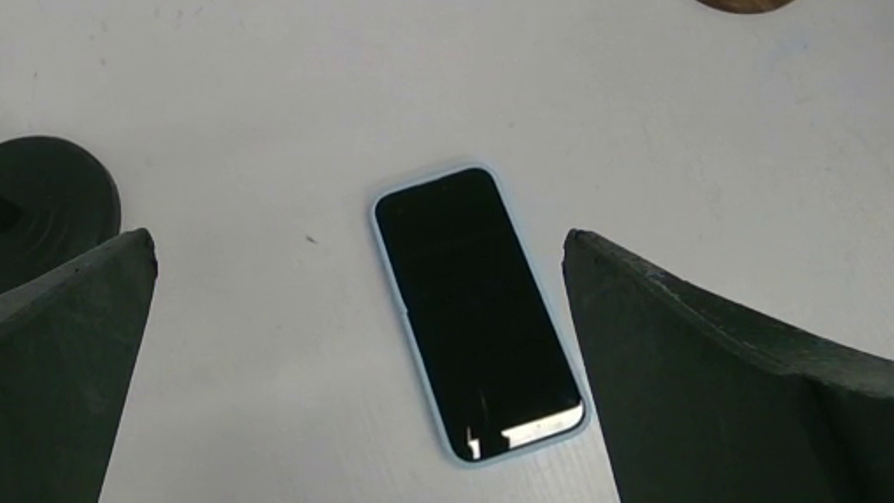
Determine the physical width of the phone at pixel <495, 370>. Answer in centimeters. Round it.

7 cm.

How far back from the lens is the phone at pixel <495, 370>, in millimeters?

346 mm.

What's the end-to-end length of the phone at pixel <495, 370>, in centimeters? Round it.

15 cm.

